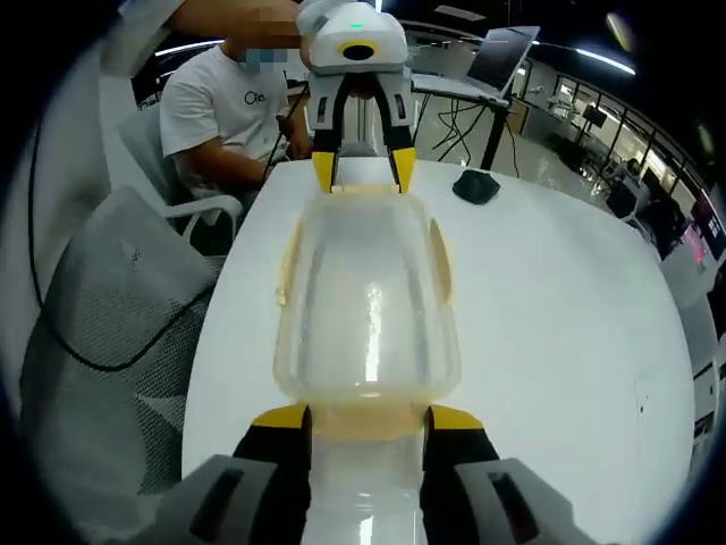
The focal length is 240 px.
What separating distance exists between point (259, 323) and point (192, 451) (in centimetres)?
15.2

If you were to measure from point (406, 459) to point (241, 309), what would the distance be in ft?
0.689

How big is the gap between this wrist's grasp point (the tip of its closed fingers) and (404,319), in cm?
6.7

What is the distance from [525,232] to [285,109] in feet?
2.802

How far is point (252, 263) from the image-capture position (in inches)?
10.13

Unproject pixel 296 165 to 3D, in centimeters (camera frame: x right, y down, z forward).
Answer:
(-12.5, -22.9, 38.6)

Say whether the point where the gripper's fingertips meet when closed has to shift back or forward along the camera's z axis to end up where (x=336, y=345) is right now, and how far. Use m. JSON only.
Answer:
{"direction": "forward", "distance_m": 0.043}

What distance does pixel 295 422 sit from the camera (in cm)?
8.6

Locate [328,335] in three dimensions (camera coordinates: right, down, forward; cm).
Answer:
(-2.7, 3.4, 17.5)

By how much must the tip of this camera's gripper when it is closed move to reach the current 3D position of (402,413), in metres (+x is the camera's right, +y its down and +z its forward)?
(0.008, 0.007, -0.019)

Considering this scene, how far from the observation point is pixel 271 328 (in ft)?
0.705

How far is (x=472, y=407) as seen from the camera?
0.576ft

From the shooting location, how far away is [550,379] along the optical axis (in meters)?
0.182

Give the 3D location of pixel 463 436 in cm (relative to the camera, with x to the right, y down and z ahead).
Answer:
(3.9, 5.7, 7.5)

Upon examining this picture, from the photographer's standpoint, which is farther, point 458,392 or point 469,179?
point 469,179

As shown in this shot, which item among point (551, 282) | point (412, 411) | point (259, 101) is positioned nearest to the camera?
point (412, 411)

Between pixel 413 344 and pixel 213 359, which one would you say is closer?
pixel 413 344

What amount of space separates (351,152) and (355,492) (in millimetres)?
1012

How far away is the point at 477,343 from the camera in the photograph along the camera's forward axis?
209 mm

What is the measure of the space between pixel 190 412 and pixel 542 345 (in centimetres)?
37.0

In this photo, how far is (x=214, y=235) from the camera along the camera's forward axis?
2.044 feet

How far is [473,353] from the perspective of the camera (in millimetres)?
203

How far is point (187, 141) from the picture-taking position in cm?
39.6

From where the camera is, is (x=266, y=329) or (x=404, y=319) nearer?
(x=404, y=319)

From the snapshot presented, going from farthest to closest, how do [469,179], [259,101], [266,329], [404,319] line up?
1. [259,101]
2. [469,179]
3. [266,329]
4. [404,319]

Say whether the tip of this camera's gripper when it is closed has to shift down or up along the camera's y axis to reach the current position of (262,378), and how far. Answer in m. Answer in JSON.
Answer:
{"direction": "down", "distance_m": 0.023}

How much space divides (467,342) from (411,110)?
22.4 centimetres
